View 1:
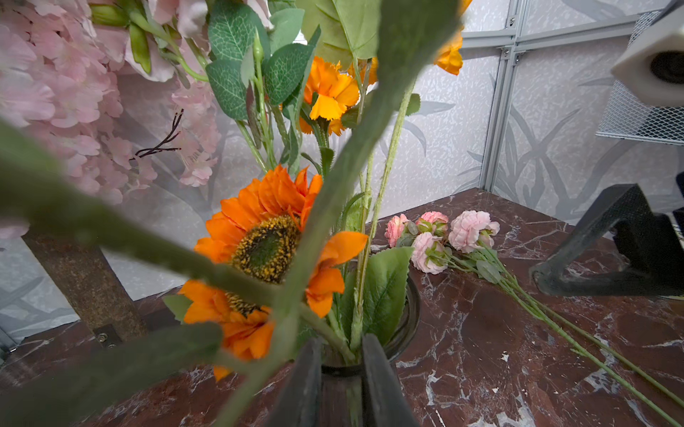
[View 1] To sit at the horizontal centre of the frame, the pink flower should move left.
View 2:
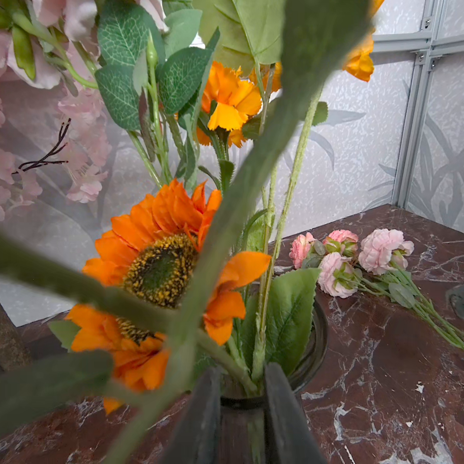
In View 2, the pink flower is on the right.
